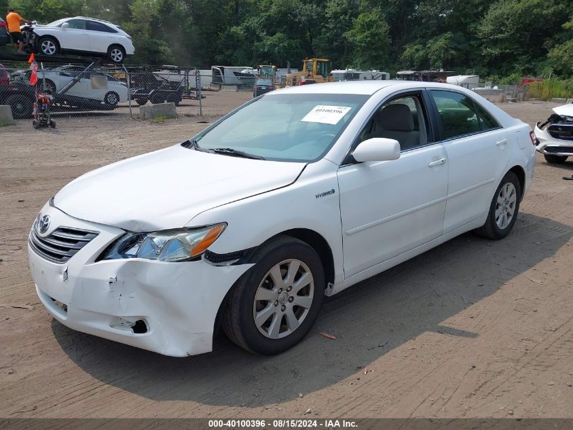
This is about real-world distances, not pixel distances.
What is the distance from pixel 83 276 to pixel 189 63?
64.1 m

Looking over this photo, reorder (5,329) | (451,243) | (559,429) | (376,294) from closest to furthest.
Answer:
(559,429) < (5,329) < (376,294) < (451,243)

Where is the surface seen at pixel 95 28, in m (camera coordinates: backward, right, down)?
(-18.20, -6.88, -6.72)

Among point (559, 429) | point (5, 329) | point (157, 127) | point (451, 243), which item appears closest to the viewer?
point (559, 429)

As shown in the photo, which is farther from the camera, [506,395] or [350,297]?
[350,297]

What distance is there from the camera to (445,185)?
4403mm

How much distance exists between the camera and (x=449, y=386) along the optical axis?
301 cm

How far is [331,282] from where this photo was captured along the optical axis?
358 centimetres

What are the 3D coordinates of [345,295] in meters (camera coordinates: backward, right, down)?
(-4.22, 0.50, 0.68)

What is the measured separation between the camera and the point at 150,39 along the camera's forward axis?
188 feet

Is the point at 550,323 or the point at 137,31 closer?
the point at 550,323

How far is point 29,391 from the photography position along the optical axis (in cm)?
293

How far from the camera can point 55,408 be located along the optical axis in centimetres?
279

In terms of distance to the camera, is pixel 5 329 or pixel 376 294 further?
pixel 376 294

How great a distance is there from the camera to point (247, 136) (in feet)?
13.7

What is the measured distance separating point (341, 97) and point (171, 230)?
2006mm

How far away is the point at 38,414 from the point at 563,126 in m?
9.95

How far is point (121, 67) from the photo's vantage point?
1956cm

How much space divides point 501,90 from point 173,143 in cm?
2930

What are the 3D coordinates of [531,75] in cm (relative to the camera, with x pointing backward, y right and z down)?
(-4855, 2357, -1343)

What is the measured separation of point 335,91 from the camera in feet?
14.1

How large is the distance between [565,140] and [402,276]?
22.8 feet

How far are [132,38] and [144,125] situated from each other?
43043mm
